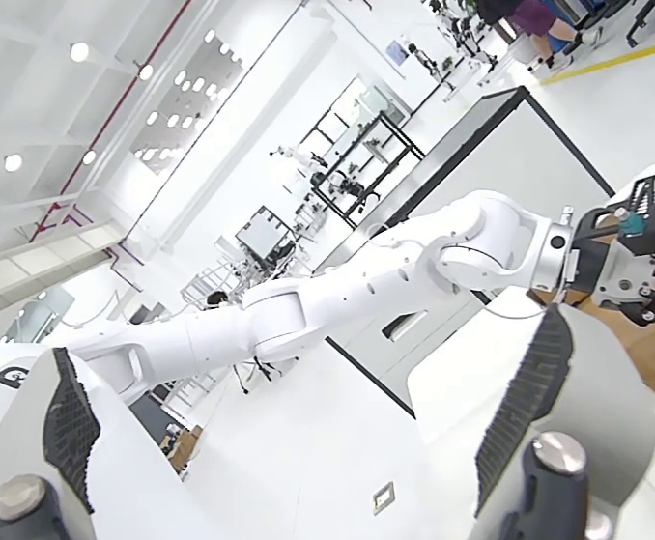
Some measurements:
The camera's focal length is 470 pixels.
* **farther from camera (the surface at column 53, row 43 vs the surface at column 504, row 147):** the surface at column 53, row 43
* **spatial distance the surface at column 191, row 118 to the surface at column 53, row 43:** 1.69 metres
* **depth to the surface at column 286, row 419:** 3.73 metres
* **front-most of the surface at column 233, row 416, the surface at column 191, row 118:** the surface at column 233, row 416
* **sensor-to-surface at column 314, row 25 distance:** 5.75 metres
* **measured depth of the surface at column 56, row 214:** 5.88 metres
